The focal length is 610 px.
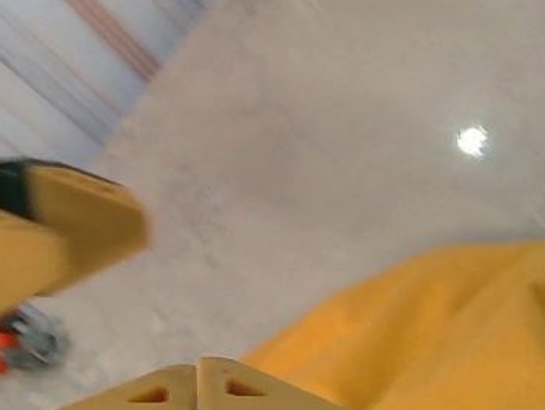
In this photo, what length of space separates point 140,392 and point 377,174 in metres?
0.406

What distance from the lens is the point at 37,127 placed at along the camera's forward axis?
71.9 cm

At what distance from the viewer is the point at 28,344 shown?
0.560 meters

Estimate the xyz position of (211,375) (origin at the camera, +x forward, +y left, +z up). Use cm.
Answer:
(8.6, 0.9, -2.4)

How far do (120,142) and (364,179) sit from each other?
0.336m

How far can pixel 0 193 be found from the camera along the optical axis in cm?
25.5

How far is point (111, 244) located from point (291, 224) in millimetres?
255

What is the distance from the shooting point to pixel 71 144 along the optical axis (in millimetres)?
755

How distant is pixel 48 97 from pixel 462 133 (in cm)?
49.6

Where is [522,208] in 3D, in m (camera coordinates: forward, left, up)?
(0.399, -0.154, -0.002)

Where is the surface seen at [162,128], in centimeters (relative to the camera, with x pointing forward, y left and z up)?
(66.6, 12.3, 8.5)

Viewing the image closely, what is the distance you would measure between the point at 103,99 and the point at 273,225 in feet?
1.244

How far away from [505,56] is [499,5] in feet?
0.188

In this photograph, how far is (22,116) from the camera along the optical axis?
70.3cm

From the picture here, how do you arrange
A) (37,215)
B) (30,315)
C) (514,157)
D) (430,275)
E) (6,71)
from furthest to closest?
(6,71), (30,315), (514,157), (430,275), (37,215)

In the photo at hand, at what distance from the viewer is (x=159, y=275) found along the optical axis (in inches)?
21.27

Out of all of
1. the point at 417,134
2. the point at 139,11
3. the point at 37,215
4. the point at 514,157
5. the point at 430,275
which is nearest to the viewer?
the point at 37,215

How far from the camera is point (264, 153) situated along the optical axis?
0.553 meters

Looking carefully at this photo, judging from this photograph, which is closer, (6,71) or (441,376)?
(441,376)

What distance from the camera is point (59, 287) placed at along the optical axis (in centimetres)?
18.9

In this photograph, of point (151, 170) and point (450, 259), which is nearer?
point (450, 259)

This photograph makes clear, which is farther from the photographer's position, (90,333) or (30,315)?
(30,315)

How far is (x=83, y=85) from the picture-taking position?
2.439 ft
